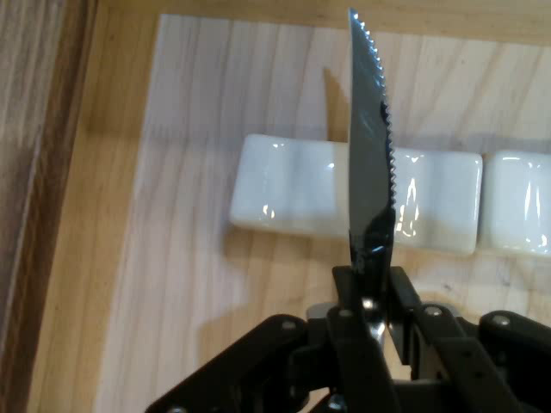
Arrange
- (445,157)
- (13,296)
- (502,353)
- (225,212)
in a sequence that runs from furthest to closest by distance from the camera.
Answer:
(225,212), (445,157), (13,296), (502,353)

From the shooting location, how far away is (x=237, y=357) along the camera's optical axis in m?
0.12

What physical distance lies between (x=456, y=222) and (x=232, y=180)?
4.22 inches

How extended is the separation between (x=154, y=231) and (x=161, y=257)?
0.01m

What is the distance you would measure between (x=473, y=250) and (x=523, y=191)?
0.03 meters

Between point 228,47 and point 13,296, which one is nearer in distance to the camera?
point 13,296

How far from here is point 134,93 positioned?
274 millimetres

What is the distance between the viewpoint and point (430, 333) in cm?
12.5

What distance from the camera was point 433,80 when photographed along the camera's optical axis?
245mm

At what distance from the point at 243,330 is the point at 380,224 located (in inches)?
4.48

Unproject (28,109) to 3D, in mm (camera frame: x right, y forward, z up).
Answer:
(-74, 156, 29)

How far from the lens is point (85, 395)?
264 millimetres

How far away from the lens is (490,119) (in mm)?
238

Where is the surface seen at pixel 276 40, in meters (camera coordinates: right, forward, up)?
(0.000, 0.263, 0.084)

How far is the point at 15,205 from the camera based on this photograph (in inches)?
6.10

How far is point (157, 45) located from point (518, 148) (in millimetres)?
184

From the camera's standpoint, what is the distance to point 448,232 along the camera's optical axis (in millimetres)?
218

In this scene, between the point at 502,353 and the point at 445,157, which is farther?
the point at 445,157

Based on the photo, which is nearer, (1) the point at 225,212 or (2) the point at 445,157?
(2) the point at 445,157

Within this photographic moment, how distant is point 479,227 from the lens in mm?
217

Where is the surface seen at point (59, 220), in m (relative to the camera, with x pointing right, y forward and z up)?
(-0.069, 0.168, -0.005)

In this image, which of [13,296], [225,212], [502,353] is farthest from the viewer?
[225,212]

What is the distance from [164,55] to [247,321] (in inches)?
5.64
